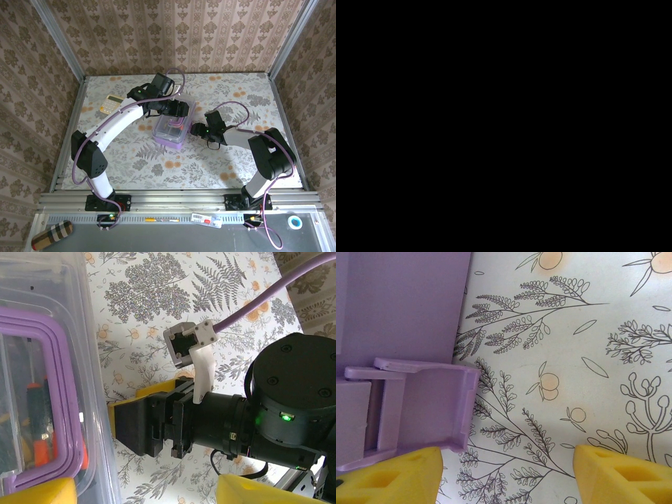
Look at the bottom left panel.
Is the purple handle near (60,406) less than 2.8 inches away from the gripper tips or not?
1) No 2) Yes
1
